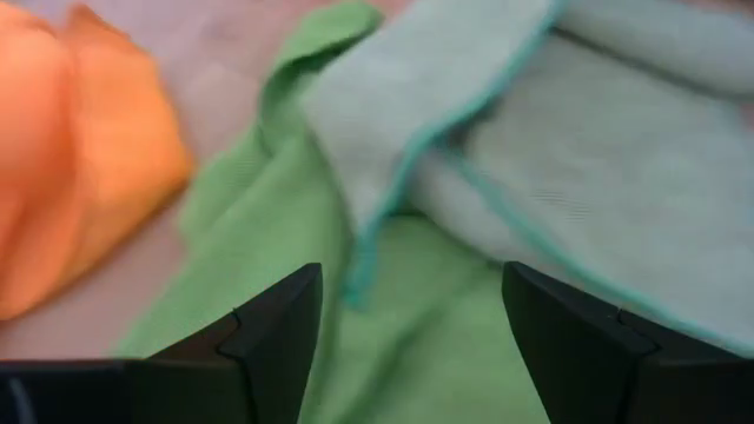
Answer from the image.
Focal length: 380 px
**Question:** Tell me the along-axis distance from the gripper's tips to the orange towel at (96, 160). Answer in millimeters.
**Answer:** 86

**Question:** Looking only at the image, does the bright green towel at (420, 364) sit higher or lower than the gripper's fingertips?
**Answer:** lower

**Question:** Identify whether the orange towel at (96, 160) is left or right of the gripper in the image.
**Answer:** left

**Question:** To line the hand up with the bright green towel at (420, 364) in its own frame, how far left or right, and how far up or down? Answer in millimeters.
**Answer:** right: 5; down: 48

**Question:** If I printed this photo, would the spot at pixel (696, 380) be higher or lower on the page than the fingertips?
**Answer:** lower

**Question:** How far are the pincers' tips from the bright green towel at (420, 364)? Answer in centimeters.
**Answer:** 5.3

